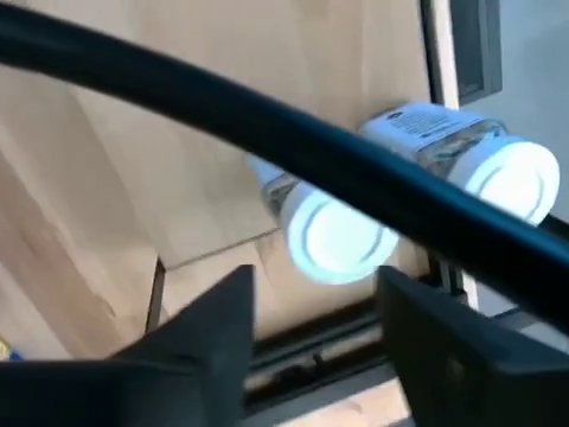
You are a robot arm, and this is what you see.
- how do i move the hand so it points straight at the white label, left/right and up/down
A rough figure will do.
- right by 6 centimeters; up by 3 centimeters
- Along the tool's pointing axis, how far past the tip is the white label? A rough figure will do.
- 11 centimeters
